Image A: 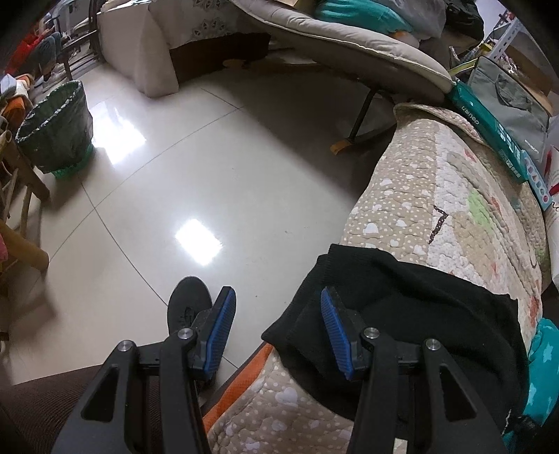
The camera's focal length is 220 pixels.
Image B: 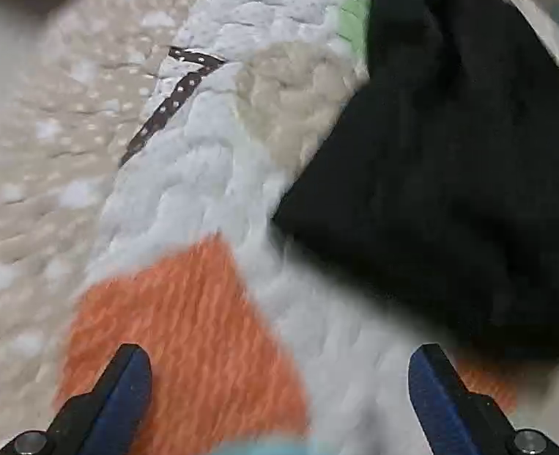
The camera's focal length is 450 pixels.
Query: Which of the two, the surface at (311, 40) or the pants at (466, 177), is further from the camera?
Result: The surface at (311, 40) lies farther out.
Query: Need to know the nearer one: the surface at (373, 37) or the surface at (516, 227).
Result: The closer one is the surface at (516, 227).
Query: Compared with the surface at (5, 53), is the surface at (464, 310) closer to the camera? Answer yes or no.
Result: Yes
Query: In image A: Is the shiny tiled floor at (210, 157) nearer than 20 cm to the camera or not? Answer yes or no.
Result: No
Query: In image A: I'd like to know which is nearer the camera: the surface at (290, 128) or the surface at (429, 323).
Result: The closer one is the surface at (429, 323).
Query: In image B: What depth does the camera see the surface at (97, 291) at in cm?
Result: About 13.3 cm from the camera.
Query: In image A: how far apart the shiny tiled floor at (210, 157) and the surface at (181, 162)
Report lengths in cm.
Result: Somewhere around 8.4 cm.
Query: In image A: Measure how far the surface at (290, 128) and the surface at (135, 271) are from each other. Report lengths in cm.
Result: About 66.4 cm, straight-line.
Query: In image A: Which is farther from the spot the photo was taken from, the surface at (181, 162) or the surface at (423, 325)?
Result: The surface at (181, 162) is farther.
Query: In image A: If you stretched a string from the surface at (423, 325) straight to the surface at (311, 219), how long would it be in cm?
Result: I get 45.8 cm.
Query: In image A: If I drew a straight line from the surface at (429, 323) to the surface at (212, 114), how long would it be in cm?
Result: The distance is about 80.3 cm.
